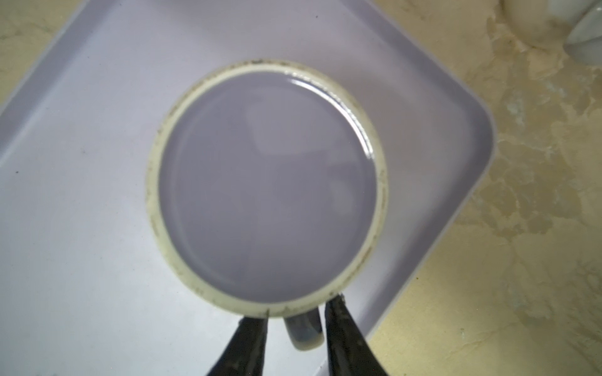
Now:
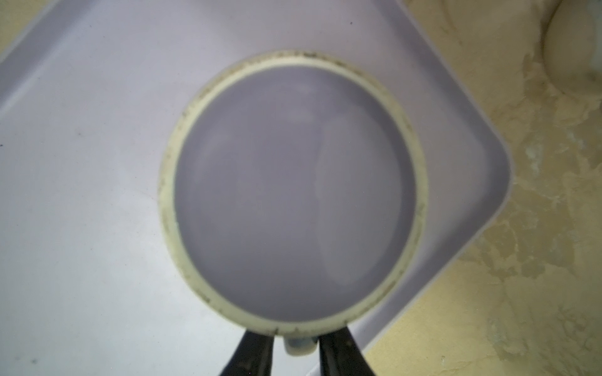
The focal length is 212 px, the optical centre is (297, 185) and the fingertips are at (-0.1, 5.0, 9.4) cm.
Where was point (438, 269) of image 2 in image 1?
[436, 236]
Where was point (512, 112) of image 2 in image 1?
[486, 73]
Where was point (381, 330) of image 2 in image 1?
[388, 306]
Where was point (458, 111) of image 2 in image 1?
[432, 79]
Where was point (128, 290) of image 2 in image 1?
[138, 294]
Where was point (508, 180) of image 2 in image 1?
[492, 138]
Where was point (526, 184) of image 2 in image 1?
[514, 139]
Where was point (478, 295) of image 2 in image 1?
[487, 259]
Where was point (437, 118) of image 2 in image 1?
[413, 90]
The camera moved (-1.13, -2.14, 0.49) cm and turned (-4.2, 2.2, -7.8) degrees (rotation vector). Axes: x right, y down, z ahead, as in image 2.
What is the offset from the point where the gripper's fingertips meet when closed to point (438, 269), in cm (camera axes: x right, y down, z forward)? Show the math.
Match in image 1: (436, 236)
Lens distortion: small
Without the rotation = (436, 236) rotated by (4.2, -2.2, 7.8) degrees = (416, 236)
Shift in y = 236 - 269 = -33 px
Pixels from centre = 236 - 185 = 51 px
Depth = (focal length × move down - pixels from centre × move ahead) / shift = (212 × (-2.14) - 51 × 0.49) / (-33) = (-453.68 - 24.99) / (-33) = -478.67 / (-33) = 14.5 cm
Right of the camera ≈ 9.6 cm
Down from the camera ≈ 5.4 cm
From the fingertips = (right, down, depth) - fingertips = (9.6, 5.4, 14.5) - (-0.1, 5.0, 9.4) = (9.7, 0.4, 5.1) cm
Is that point where the fingertips would close? no
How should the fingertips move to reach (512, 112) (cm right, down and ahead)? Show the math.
Match in image 1: (486, 73)
Lens distortion: small, but non-square pixels can throw off triangulation
Estimated depth ≈ 15.4 cm
Right of the camera ≈ 15.7 cm
Down from the camera ≈ -5.0 cm
From the fingertips = (right, down, depth) - fingertips = (15.7, -5.0, 15.4) - (-0.1, 5.0, 9.4) = (15.8, -10.0, 6.0) cm
Is that point where the fingertips would close? no
